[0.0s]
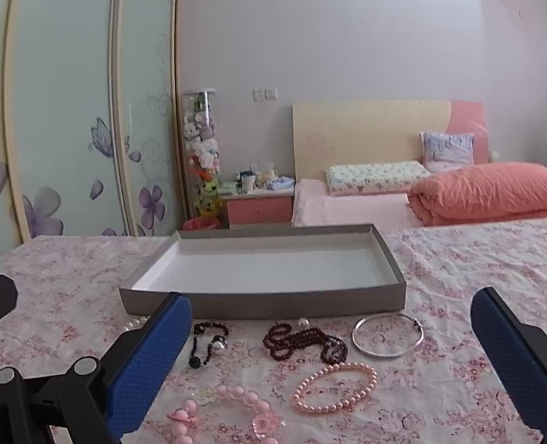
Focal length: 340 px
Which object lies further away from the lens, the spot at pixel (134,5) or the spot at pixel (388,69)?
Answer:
spot at pixel (388,69)
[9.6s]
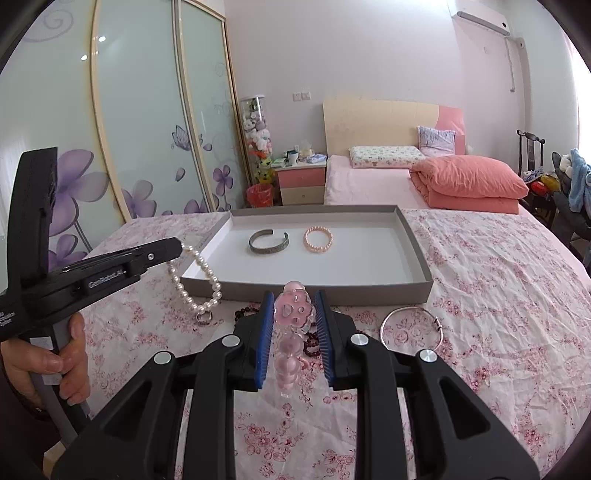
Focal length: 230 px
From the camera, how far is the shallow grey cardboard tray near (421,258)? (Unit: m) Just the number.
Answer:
0.25
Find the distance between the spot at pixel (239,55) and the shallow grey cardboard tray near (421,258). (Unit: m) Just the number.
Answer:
2.53
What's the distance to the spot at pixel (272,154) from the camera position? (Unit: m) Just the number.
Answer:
2.26
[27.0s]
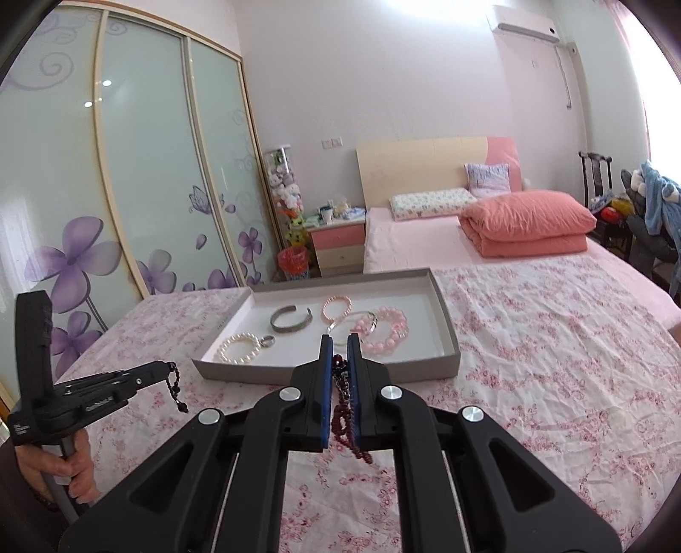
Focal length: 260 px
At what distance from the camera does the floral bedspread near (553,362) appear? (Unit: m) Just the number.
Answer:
0.21
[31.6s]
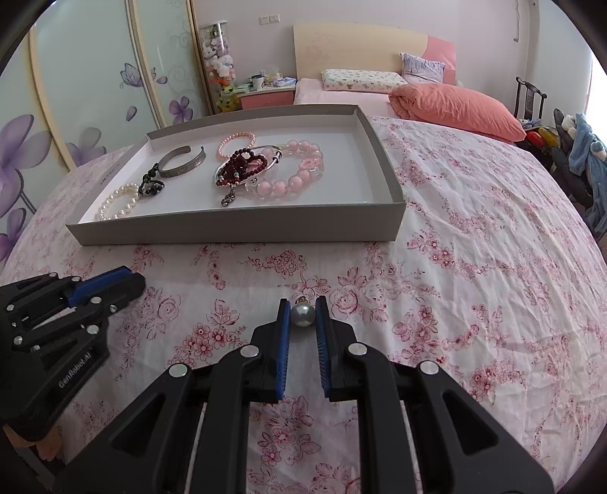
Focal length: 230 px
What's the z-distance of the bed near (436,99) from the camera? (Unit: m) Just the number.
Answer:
0.78
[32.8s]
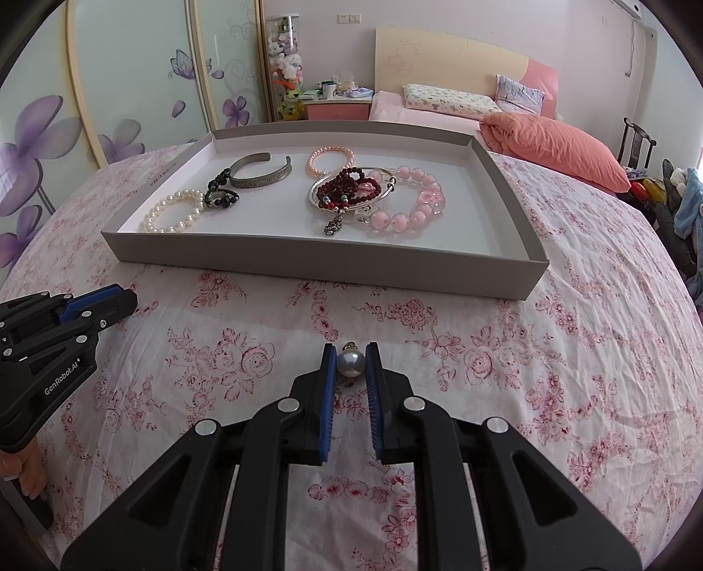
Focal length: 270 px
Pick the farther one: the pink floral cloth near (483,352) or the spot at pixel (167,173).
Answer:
spot at pixel (167,173)
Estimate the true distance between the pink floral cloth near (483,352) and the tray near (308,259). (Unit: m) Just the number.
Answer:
0.11
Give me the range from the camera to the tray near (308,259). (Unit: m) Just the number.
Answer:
0.14
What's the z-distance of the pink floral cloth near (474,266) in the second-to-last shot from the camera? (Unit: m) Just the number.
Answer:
0.14
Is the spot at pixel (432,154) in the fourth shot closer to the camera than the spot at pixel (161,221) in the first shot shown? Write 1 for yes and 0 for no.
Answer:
1
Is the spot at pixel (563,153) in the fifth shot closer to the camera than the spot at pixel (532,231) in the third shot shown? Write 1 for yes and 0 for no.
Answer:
1
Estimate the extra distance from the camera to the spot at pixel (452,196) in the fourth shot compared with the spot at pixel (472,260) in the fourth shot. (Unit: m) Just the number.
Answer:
0.04
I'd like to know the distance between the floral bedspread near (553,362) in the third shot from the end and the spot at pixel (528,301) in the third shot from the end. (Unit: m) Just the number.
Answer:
0.13
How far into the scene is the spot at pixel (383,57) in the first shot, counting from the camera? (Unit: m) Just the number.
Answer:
2.14
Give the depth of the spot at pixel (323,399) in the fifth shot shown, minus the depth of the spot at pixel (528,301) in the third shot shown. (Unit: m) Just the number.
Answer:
-0.24
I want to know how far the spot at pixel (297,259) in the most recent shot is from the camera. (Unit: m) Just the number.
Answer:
0.14
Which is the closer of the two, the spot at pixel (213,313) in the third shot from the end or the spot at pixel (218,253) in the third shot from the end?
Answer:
spot at pixel (213,313) in the third shot from the end
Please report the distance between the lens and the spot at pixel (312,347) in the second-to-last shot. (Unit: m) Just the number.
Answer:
0.11
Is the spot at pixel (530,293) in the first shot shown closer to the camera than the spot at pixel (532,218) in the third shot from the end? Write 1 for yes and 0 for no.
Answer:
1
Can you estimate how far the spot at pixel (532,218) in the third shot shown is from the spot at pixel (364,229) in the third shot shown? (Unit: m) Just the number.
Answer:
1.28
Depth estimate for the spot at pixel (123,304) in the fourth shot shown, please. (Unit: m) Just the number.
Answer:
0.11
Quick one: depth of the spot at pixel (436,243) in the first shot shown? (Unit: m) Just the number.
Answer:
0.49
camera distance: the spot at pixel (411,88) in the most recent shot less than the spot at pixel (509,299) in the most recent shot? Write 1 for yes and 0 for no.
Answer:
0
